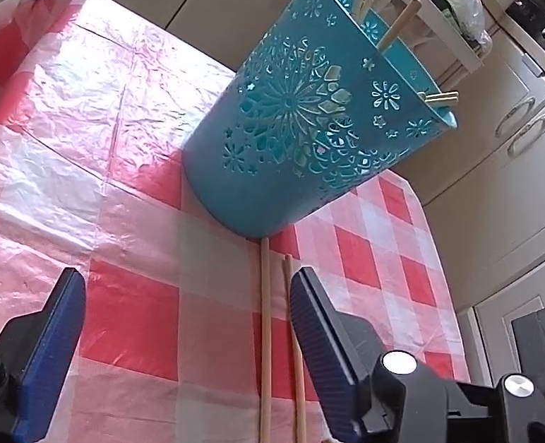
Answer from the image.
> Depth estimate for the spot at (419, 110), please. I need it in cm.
The depth is 21.3 cm.
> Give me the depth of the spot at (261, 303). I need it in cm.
It's about 28.6 cm away.
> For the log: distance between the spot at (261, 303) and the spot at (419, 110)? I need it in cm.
Approximately 15.6 cm.
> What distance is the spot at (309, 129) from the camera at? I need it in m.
I'd say 0.235 m.
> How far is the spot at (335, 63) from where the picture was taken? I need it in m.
0.212 m or so.
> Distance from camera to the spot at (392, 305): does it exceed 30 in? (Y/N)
N.
